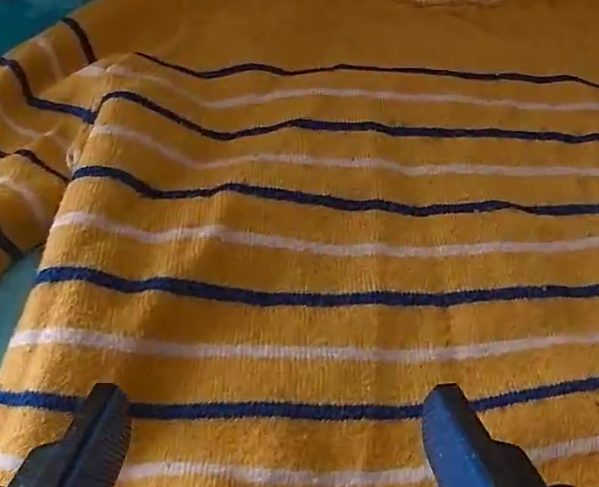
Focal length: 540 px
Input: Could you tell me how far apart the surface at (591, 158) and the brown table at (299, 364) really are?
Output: not in this picture
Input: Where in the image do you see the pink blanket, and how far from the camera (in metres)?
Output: no pink blanket visible
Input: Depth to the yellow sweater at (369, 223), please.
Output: around 0.200 m
